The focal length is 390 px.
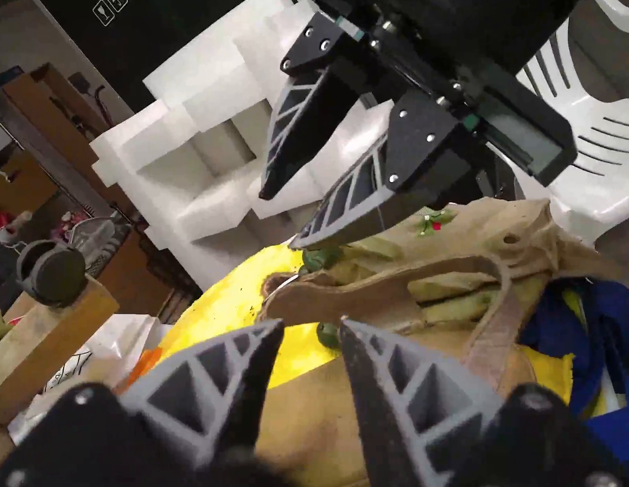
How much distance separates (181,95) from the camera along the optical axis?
3.506 feet

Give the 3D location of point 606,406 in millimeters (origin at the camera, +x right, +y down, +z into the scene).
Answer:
(152, 86, 183)

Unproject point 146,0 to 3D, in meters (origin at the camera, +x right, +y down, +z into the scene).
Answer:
(-0.505, -0.728, 1.047)

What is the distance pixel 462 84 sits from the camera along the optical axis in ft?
0.410

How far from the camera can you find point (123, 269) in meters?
1.767

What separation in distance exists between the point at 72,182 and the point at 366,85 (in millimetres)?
2575

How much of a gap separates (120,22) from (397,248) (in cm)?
131.5

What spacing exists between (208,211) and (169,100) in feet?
1.202

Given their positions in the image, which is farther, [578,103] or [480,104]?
[578,103]

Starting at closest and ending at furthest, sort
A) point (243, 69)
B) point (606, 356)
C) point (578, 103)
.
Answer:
point (606, 356), point (243, 69), point (578, 103)

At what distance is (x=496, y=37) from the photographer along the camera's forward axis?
0.384 feet

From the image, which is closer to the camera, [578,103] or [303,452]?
[303,452]

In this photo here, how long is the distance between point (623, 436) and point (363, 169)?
155 mm

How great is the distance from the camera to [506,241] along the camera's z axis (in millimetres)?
226

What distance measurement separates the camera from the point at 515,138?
0.381 feet

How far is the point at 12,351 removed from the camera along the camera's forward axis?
0.284 metres

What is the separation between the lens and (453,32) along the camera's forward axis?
4.50 inches

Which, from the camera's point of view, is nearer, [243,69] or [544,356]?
[544,356]

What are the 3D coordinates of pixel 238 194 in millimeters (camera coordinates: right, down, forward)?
(-204, -133, 1041)

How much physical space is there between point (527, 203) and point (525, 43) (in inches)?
6.49

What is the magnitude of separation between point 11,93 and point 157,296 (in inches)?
65.14

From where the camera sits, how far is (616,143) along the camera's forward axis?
830 millimetres

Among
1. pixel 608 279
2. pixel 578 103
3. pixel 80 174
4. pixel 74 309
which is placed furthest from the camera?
pixel 80 174
